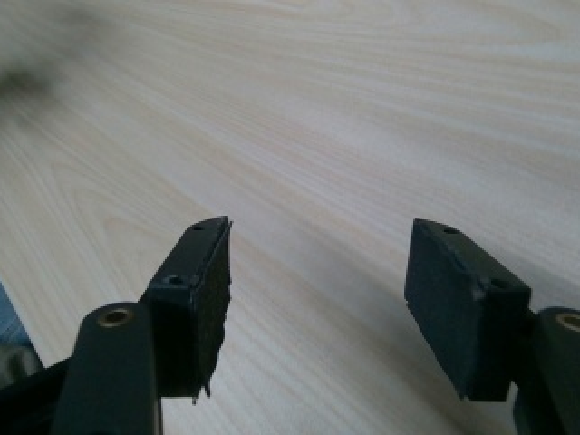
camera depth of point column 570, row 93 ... 0.14 meters
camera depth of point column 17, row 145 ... 0.29 meters
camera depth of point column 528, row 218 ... 0.13 meters
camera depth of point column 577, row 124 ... 0.13 meters
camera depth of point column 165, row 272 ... 0.07 meters
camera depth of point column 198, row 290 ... 0.07 meters
